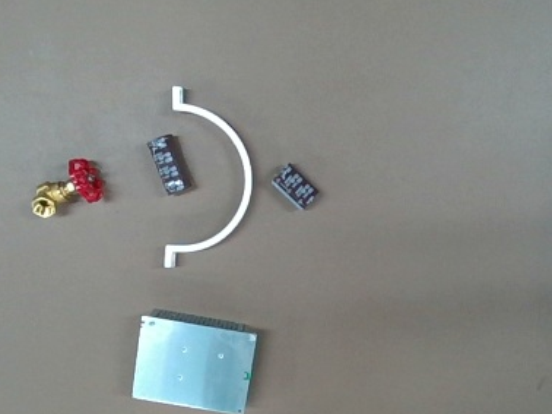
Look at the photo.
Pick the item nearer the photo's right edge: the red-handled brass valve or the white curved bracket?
The white curved bracket.
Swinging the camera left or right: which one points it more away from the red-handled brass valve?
Right.
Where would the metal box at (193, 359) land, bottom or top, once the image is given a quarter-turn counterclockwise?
Bottom.
